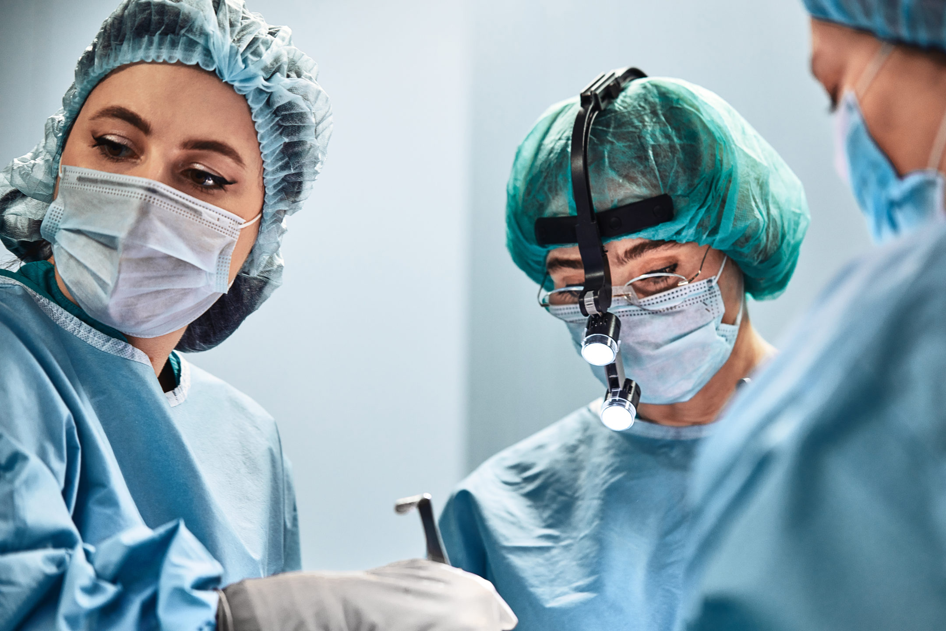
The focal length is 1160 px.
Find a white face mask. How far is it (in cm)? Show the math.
Position in the image: (138, 251)
Opposite edges: (47, 211), (227, 287)
Size in the image = √((227 − 47)² + (287 − 211)²) = 195 px
Actual size ≈ 14.0 cm
Depth = focal length × actual size ÷ size in the image = 1160 × 14.0 ÷ 195 = 83.3 cm
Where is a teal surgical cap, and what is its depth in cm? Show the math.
Position in the image: (673, 165)
Opposite edges: (517, 154), (807, 205)
Size in the image = √((807 − 517)² + (205 − 154)²) = 294 px
Actual size ≈ 24.4 cm
Depth = focal length × actual size ÷ size in the image = 1160 × 24.4 ÷ 294 = 96.3 cm
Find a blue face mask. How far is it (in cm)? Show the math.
Position in the image: (669, 338)
Opposite edges: (576, 344), (737, 335)
Size in the image = √((737 − 576)² + (344 − 335)²) = 161 px
Actual size ≈ 13.3 cm
Depth = focal length × actual size ÷ size in the image = 1160 × 13.3 ÷ 161 = 95.8 cm
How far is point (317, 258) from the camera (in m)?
1.210
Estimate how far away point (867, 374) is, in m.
0.542
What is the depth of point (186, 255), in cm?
85.0
